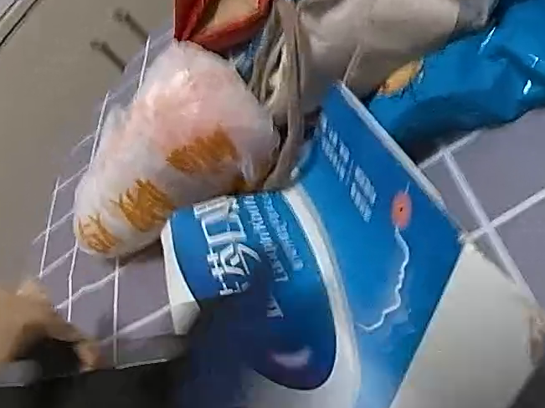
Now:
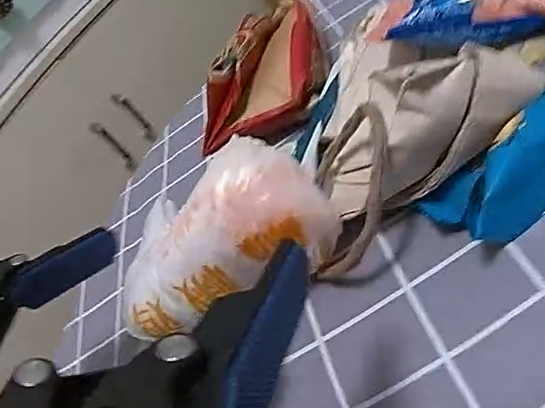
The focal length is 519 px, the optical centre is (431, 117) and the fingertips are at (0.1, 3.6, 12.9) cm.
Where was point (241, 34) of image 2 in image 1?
out of view
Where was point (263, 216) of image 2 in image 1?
[189, 127]
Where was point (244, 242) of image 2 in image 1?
[172, 155]
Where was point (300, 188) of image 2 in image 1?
[230, 100]
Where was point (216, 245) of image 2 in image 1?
[146, 158]
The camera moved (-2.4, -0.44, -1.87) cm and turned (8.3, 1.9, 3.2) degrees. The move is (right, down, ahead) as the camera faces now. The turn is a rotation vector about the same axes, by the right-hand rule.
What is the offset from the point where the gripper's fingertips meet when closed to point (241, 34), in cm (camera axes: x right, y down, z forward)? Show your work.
Same point in image 1: out of view, so can't triangulate
Depth by eye ≈ 30.2 cm
Right of the camera ≈ -11.7 cm
Down from the camera ≈ -5.1 cm
Offset = (right, down, depth) - fingertips = (-11.7, -5.1, 30.2) - (0.1, 3.6, 12.9) = (-11.8, -8.7, 17.3) cm
Between the fingers? no
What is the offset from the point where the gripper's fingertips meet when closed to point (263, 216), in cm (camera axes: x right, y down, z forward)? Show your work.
Same point in image 1: (189, 127)
Lens distortion: too large to triangulate
Depth by eye ≈ 16.9 cm
Right of the camera ≈ -5.8 cm
Down from the camera ≈ 3.4 cm
Offset = (right, down, depth) - fingertips = (-5.8, 3.4, 16.9) - (0.1, 3.6, 12.9) = (-5.9, -0.2, 4.0) cm
Between the fingers? no
